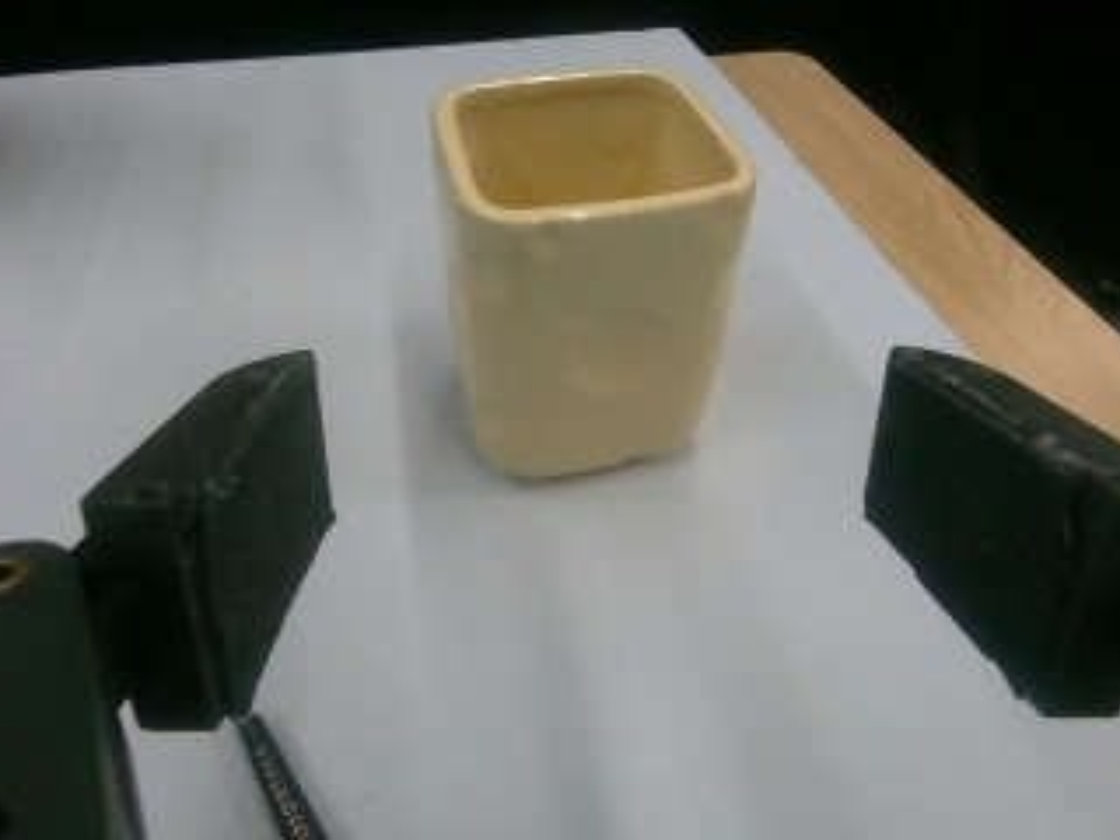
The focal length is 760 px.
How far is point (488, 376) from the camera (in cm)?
23.4
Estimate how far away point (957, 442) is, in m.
0.083
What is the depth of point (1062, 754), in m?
0.210
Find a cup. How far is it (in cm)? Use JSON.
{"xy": [593, 264], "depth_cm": 20.0}
